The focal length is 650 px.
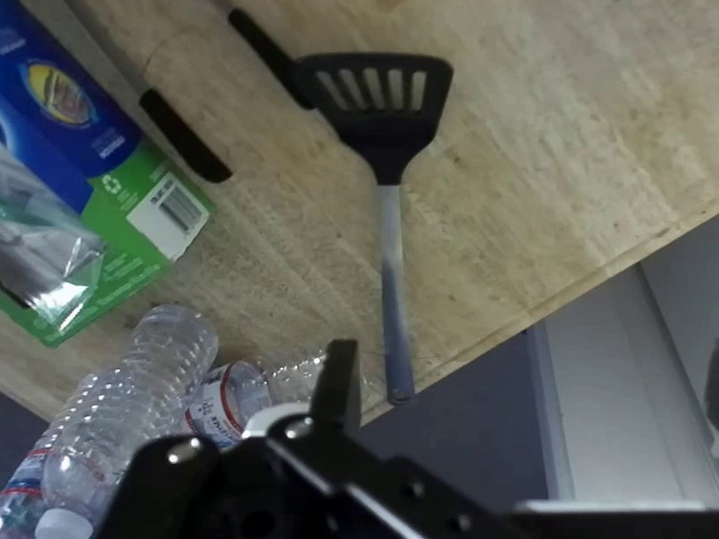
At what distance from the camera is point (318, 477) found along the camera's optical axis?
3.97 inches

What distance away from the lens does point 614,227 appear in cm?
43.6

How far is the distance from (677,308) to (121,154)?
0.66 m

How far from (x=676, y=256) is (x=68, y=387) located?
69.4 cm

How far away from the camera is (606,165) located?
1.357 ft

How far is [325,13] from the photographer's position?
39.1 centimetres

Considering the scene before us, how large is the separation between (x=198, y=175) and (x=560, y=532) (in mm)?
413

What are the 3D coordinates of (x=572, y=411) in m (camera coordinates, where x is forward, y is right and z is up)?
(0.712, 0.241, -0.160)

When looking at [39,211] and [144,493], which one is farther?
[39,211]

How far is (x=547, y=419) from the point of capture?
71.8cm

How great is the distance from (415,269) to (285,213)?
0.335 ft

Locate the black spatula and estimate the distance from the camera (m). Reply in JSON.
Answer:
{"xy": [378, 104], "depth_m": 0.392}

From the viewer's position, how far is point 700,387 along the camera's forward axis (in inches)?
27.28

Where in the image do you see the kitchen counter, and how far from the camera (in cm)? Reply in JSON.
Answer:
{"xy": [567, 140], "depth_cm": 40.9}

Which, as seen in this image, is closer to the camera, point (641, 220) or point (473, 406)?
point (641, 220)

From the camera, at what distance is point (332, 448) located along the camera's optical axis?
109mm

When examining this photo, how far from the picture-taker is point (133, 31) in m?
0.42

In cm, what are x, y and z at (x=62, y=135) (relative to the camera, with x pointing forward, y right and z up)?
(39.0, -16.9, 7.7)
